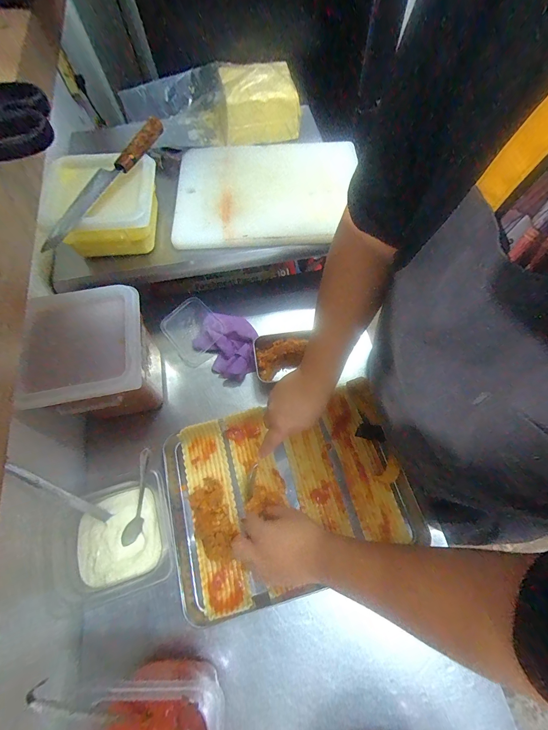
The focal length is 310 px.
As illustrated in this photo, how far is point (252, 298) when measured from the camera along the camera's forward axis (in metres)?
0.722

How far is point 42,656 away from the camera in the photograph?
42.7 cm

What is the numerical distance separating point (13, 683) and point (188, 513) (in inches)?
11.30

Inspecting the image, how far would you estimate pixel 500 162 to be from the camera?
190mm

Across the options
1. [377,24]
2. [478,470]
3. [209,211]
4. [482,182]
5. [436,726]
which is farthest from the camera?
[377,24]

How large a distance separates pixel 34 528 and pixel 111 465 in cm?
17.7

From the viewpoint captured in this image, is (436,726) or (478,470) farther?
(436,726)

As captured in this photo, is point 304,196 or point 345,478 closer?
point 345,478

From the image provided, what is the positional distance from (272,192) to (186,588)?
768 mm

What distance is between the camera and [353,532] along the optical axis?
0.509 m

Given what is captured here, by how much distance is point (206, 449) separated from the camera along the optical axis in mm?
581

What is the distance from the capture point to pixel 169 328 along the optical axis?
2.242 feet

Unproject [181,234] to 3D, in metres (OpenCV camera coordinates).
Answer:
(-0.181, -0.254, 0.618)

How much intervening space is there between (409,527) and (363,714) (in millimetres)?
259

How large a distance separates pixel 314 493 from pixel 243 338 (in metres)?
0.332

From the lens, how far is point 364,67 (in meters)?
0.742

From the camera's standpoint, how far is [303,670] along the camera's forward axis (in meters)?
0.447

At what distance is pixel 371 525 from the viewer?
0.513 metres

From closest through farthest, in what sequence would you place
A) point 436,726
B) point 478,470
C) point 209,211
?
point 478,470 < point 436,726 < point 209,211

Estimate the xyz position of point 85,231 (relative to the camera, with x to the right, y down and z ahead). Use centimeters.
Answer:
(-31.1, -22.0, 52.4)

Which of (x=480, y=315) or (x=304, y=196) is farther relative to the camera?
(x=304, y=196)

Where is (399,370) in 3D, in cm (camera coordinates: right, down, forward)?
(12.9, 0.7, 31.5)

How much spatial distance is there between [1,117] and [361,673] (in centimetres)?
71.2
